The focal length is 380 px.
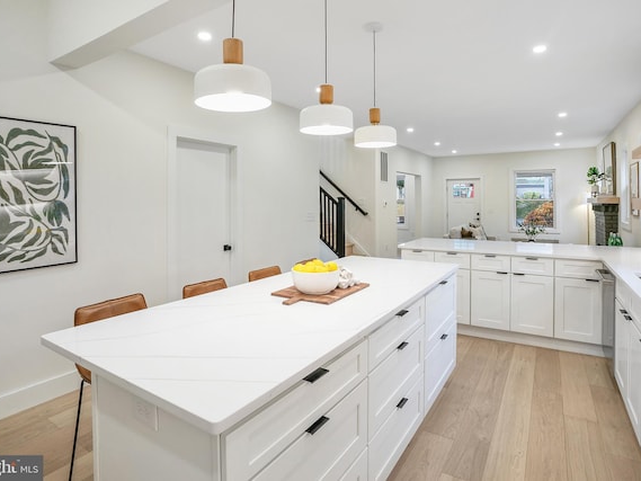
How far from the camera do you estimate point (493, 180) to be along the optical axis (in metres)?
9.47

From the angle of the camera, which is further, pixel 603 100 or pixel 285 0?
pixel 603 100

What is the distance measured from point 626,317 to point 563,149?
7.77 meters

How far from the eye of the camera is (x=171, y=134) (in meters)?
3.34

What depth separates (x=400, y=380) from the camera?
1888mm

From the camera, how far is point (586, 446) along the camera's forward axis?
2122 mm

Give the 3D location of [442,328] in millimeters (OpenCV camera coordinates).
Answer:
(829, 598, 2588)

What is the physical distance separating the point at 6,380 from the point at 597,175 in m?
8.11

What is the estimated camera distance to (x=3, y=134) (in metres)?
2.38

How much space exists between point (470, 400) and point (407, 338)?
3.63 ft

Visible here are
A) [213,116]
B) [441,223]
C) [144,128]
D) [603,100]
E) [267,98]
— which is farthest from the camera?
[441,223]

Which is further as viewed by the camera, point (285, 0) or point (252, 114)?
point (252, 114)

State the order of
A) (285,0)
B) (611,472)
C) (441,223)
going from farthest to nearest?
(441,223) → (285,0) → (611,472)

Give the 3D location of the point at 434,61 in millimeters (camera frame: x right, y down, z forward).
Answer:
(990, -1556, 3307)

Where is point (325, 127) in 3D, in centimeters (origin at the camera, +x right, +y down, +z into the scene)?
(3, -61, 205)

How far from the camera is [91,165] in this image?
2.83 metres

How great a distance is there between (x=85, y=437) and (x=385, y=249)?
18.9 ft

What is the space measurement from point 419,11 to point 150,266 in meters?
2.79

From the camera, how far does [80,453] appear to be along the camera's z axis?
6.83ft

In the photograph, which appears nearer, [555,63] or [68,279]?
[68,279]

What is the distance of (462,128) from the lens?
6234 mm

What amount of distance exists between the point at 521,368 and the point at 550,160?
7322mm

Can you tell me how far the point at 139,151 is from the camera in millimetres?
3120
